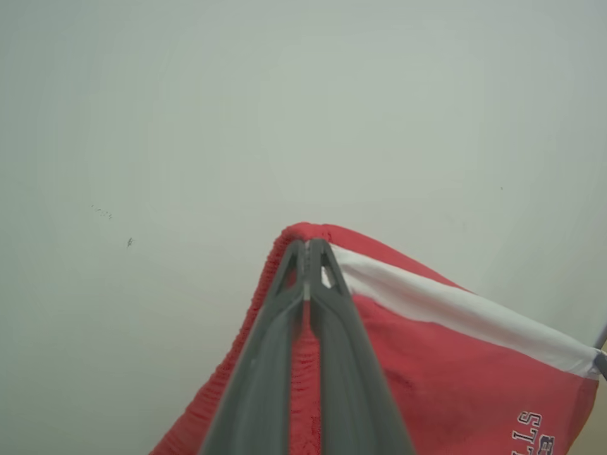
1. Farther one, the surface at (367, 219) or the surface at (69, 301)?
surface at (367, 219)
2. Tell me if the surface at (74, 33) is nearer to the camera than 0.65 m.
Yes
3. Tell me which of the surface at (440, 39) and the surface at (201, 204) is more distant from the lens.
surface at (440, 39)
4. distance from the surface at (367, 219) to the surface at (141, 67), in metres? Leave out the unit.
0.312
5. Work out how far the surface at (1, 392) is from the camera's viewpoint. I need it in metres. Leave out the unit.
0.309
